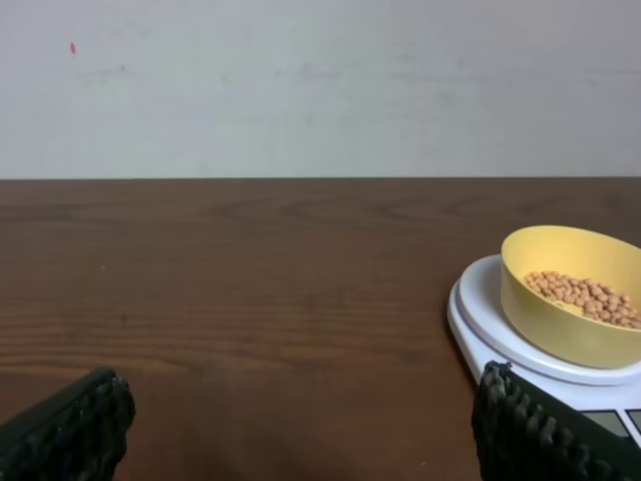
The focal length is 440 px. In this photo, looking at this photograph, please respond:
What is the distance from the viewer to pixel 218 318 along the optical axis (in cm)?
35.4

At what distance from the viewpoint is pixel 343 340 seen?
34.3 centimetres

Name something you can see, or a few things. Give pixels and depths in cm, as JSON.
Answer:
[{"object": "white scale", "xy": [490, 328], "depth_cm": 31.3}, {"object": "pale yellow bowl", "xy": [604, 301], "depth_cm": 32.5}, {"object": "pale wall", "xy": [303, 80], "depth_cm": 55.4}]

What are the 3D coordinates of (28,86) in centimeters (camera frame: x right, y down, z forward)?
(-35.3, -18.6, 50.8)

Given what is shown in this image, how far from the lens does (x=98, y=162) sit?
0.566 metres

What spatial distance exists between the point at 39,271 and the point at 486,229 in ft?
1.563

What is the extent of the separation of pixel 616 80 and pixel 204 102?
567 millimetres

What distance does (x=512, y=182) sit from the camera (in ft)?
2.131

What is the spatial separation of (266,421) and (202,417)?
0.135ft

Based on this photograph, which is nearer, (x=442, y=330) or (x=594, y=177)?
(x=442, y=330)

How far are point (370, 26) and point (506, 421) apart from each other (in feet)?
1.768

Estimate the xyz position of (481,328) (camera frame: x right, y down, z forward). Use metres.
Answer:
(0.116, 0.063, 0.316)

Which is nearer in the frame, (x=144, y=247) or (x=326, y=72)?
(x=144, y=247)

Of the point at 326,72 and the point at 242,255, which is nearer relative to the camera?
the point at 242,255

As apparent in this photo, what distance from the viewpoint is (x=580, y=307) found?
1.062ft

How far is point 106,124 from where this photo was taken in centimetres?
54.4

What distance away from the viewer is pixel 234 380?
0.301 m

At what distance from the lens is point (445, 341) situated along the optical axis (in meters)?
0.349
